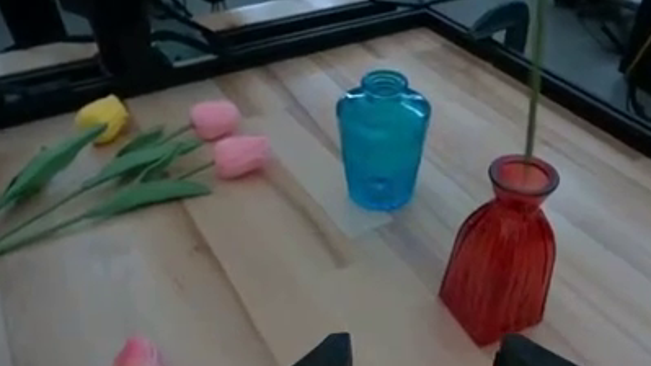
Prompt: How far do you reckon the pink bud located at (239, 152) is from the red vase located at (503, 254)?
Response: Roughly 25.3 centimetres.

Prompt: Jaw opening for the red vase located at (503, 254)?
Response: About 5.7 centimetres across.

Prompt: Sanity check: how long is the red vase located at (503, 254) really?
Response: around 11.8 centimetres

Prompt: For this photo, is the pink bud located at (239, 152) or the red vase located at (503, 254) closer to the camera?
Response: Pretty sure it's the red vase.

